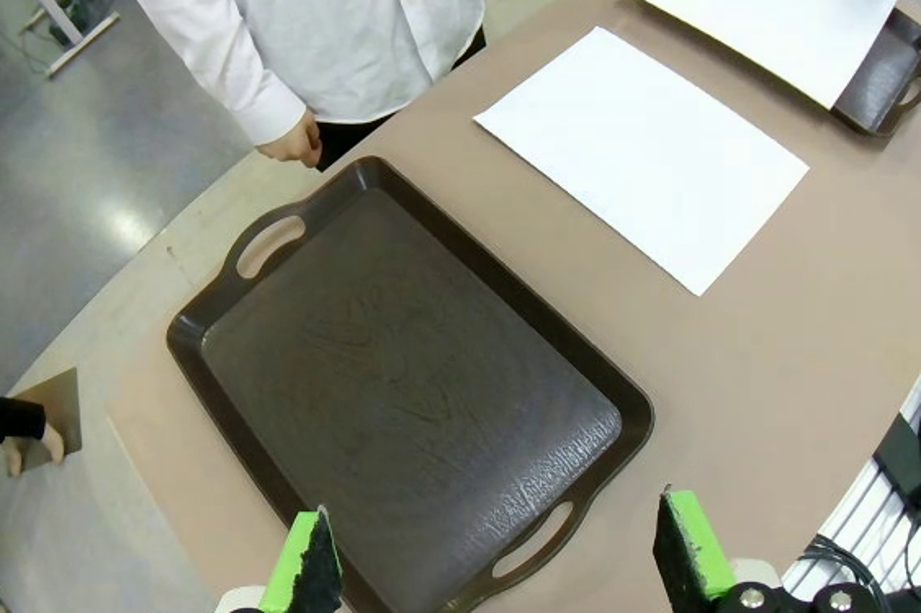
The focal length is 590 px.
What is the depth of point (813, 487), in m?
0.435
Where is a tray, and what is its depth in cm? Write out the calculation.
Pixel: (385, 378)
Opposite edges: (283, 519), (510, 273)
Span in the image = √((510 - 283)² + (519 - 273)²) = 335 px
Real span ≈ 29.1 cm
Distance = focal length × real span / span in the image = 590 × 29.1 / 335 = 51.3 cm
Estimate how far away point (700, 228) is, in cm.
53.4
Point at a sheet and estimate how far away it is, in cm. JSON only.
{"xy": [650, 151], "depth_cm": 57.2}
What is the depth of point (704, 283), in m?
0.515
